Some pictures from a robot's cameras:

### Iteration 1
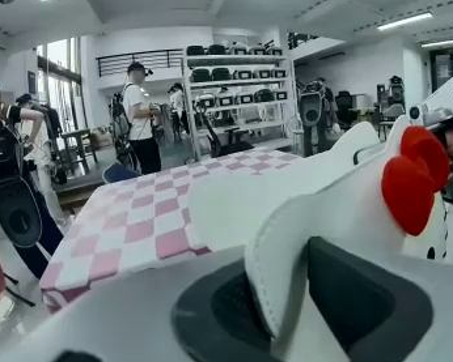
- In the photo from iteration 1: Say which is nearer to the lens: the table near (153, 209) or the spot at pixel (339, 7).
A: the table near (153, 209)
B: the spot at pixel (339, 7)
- A: the table near (153, 209)

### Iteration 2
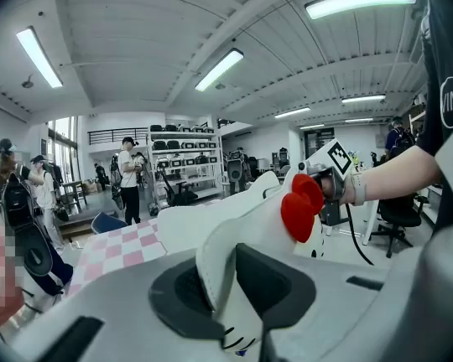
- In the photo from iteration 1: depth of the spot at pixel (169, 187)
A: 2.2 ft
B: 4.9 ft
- A: 2.2 ft
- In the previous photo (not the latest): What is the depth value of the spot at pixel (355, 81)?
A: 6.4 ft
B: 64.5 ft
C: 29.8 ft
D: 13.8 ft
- D: 13.8 ft
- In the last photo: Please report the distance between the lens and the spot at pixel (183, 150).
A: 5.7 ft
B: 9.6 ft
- B: 9.6 ft
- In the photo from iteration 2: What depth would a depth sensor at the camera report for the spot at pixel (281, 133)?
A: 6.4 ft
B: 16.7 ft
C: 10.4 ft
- B: 16.7 ft
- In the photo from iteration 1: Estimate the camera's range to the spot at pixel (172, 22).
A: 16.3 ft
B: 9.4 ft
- B: 9.4 ft
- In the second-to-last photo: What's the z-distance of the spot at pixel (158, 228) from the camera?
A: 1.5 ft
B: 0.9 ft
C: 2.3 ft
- A: 1.5 ft
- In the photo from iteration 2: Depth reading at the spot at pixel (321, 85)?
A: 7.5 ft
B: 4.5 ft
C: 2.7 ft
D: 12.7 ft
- A: 7.5 ft
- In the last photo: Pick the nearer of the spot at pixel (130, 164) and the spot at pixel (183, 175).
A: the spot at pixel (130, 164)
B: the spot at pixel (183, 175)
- A: the spot at pixel (130, 164)
